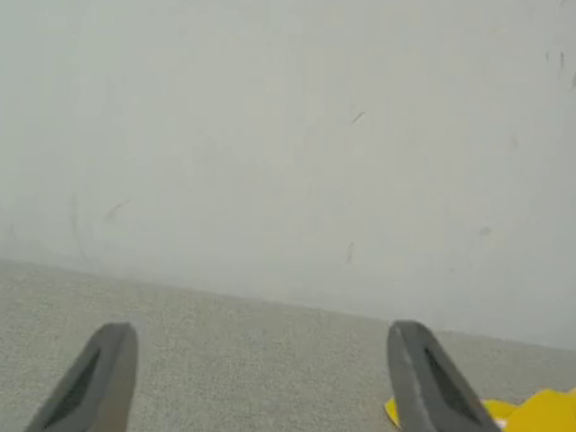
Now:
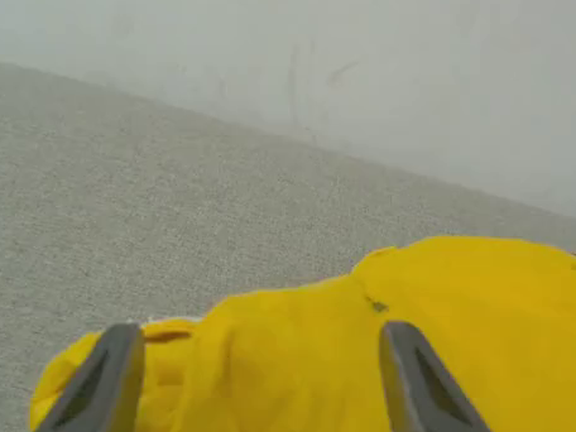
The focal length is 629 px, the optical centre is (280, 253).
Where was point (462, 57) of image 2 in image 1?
[215, 188]
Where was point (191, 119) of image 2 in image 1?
out of view
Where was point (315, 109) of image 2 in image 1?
[100, 242]
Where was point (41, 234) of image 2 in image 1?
out of view
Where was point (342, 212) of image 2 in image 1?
[91, 323]
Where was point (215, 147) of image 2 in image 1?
out of view
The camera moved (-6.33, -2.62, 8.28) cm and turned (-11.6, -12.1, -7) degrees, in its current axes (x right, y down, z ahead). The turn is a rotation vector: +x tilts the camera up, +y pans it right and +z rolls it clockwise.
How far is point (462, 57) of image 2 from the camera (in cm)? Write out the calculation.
Match in image 1: (215, 188)
Lens distortion: small
With the camera's turn undone = (215, 188) rotated by (11.6, 12.1, 7) degrees = (365, 55)
Disparity in x = 365 - 462 = -97 px
Pixels from centre = 365 - 280 = 85 px
Depth = (focal length * move right - pixels from centre * move ahead) / disparity = (629 * (-6.33) - 85 * 8.28) / (-97) = (-3981.57 - 703.8) / (-97) = -4685.37 / (-97) = 48.3 cm
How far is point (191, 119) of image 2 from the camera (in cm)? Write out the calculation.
Match in image 1: out of view, so can't triangulate
Depth: about 38.6 cm
